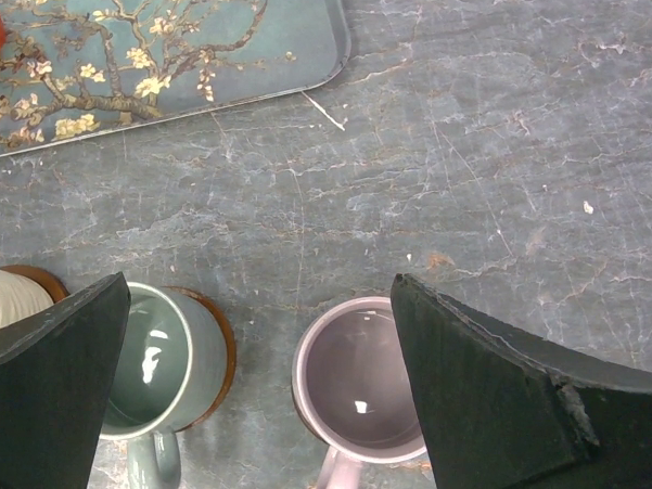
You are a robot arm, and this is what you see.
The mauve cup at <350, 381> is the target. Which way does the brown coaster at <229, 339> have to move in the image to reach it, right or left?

right

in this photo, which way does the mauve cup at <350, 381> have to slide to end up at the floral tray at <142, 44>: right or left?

left

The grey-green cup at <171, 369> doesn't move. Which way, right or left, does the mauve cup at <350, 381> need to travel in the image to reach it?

left

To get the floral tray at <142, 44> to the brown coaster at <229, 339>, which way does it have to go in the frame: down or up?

down

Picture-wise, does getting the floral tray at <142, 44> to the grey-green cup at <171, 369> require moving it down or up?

down

